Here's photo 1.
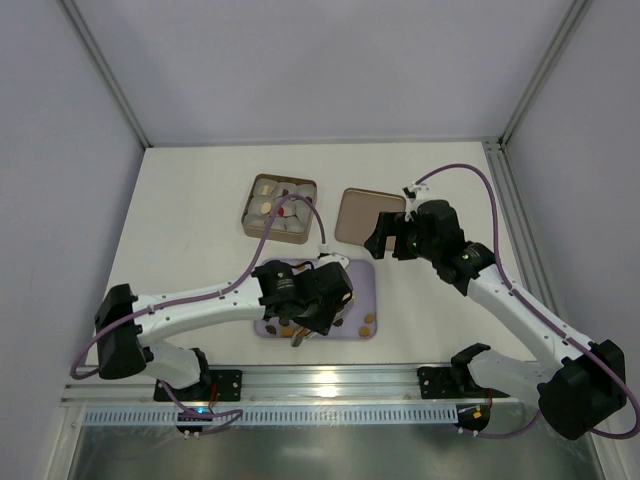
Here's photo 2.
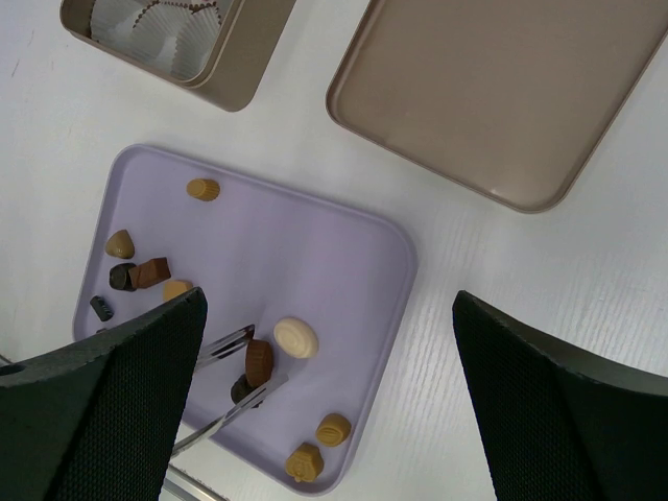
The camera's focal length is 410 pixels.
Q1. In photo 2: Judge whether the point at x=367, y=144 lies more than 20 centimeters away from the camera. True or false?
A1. true

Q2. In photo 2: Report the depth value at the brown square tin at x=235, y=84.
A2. 32.5 centimeters

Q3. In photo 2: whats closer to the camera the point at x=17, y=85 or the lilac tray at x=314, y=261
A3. the lilac tray at x=314, y=261

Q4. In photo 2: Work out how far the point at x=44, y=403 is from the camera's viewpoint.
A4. 6.8 centimeters

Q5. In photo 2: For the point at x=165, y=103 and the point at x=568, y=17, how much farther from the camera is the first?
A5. 12.3 centimeters

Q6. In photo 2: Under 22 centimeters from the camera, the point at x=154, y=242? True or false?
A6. false

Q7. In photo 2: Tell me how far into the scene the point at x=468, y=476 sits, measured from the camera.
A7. 27.5 centimeters

